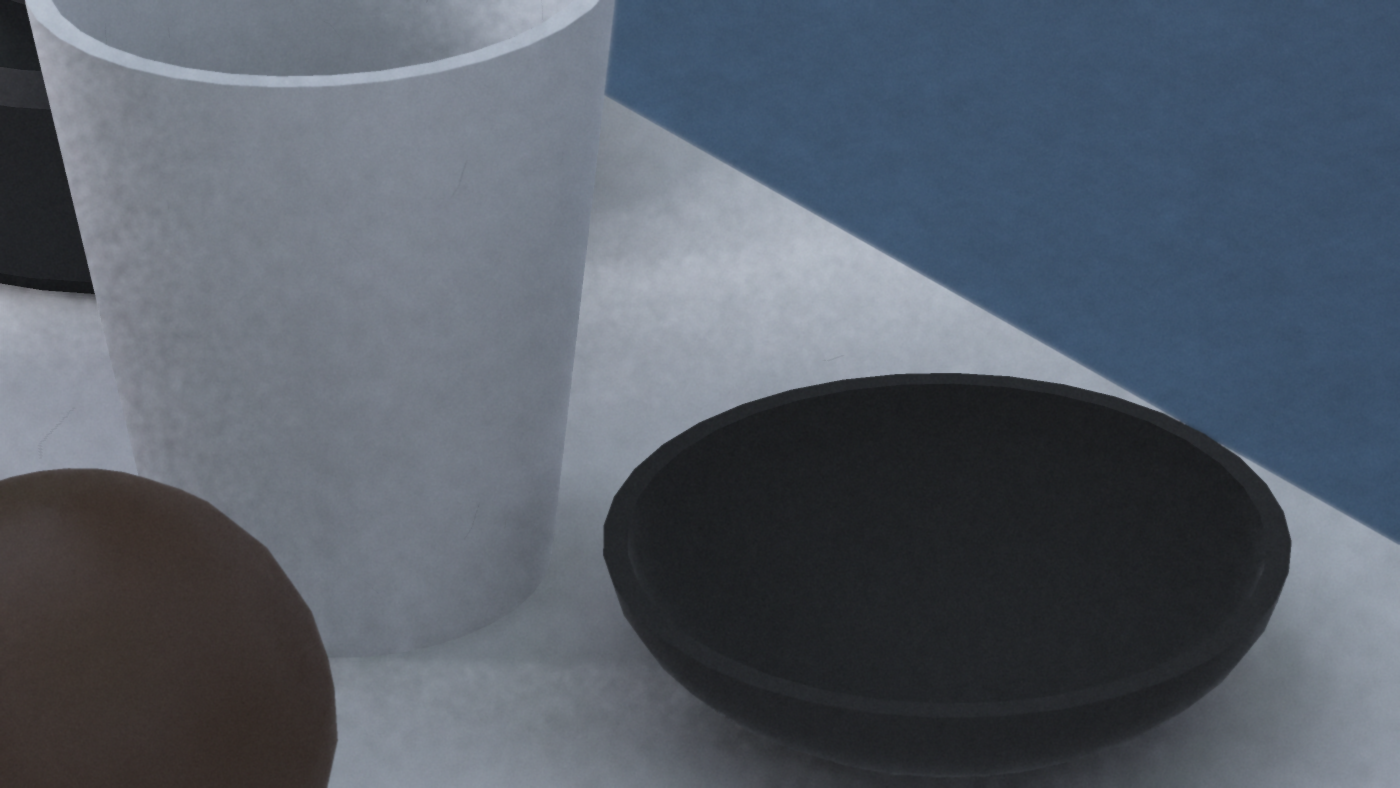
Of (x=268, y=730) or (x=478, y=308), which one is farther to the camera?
(x=478, y=308)

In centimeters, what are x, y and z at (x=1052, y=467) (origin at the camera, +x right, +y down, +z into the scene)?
(4.5, 0.9, 57.5)

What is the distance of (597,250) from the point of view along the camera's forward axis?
0.660m

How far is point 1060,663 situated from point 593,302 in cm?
12.2

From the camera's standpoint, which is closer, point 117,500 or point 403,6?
point 117,500

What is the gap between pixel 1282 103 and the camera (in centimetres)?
236.5

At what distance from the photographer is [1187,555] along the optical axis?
55.9 cm

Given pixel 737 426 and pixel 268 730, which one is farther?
pixel 737 426

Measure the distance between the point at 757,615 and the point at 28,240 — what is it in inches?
5.61

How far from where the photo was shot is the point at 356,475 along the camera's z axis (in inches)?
21.41

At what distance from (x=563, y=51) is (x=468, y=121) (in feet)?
0.050

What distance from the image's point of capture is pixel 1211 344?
83.64 inches

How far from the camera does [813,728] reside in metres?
0.513

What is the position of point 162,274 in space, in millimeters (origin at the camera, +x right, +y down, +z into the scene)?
(-64, -14, 533)

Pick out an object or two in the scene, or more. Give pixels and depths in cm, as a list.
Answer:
- bowl (946, 569): 56.9 cm

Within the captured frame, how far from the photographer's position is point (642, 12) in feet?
8.150

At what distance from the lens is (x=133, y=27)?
0.566 meters

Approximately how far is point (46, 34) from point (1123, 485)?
0.484 ft
